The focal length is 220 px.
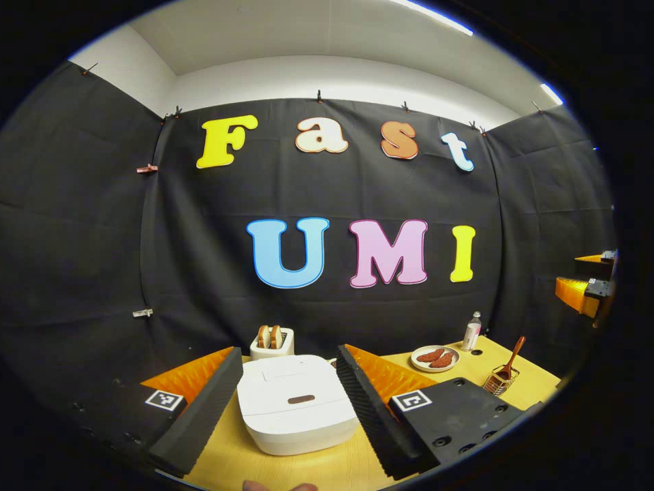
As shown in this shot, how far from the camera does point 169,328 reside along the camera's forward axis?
731 millimetres

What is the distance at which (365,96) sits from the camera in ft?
3.118

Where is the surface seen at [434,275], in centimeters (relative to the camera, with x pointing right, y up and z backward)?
(47.9, -14.1, -87.3)

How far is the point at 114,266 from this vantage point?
0.535 meters

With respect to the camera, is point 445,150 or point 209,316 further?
point 445,150

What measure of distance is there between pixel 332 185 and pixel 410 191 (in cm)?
35.3

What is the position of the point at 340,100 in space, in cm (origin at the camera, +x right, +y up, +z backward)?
(12.0, 86.6, -91.9)

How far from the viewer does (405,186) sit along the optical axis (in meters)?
0.900

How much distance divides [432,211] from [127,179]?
1.365 m

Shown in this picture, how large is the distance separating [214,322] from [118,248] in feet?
1.846

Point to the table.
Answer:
(326, 467)

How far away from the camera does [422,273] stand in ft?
2.863

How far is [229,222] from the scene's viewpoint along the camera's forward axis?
0.827 m

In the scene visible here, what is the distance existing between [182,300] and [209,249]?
0.983 ft

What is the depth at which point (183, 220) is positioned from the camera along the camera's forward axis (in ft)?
2.560

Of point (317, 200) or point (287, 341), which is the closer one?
point (287, 341)

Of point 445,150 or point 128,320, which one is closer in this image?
point 128,320

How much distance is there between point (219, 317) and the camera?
0.805 meters
